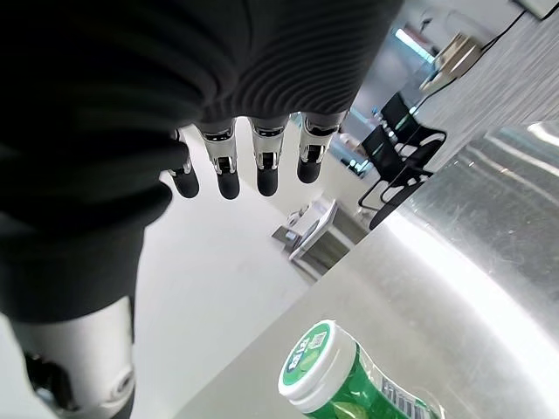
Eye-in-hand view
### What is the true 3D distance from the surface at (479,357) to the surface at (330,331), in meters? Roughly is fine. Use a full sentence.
Between the surface at (479,357) and the surface at (330,331), the distance is 0.12 m.

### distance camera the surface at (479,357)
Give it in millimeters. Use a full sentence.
In this image, the depth of the surface at (479,357) is roughly 185 mm.

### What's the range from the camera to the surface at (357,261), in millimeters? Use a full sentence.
The depth of the surface at (357,261) is 528 mm.

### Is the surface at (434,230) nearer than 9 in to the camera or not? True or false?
False

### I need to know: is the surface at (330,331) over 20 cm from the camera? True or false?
False

